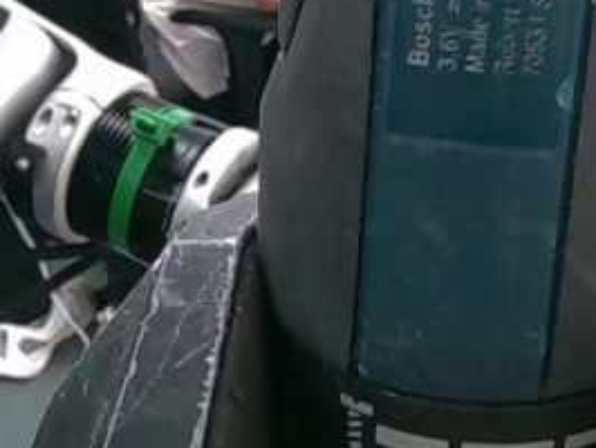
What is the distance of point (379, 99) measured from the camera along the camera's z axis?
65mm

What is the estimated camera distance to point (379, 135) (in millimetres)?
66

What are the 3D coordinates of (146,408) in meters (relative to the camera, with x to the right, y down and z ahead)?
(-0.010, 0.013, 0.064)

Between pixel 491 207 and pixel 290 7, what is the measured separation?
0.86 inches

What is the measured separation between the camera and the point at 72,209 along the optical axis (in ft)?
0.99

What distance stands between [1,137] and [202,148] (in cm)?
6.8

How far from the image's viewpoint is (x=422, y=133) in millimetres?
64

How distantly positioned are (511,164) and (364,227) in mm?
13

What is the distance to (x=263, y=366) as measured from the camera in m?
0.08

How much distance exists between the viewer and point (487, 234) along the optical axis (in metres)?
0.07

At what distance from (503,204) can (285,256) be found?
0.064 feet

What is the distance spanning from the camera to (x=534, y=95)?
0.202 feet

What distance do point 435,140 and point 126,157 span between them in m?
0.24

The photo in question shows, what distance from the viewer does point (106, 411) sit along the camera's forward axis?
2.56 inches

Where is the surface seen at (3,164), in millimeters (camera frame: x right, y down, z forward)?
(-97, -20, 304)

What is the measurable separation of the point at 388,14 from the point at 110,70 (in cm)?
26.2

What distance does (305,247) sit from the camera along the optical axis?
0.238 ft

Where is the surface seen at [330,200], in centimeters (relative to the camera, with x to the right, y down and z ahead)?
(0.3, -0.2, 6.9)
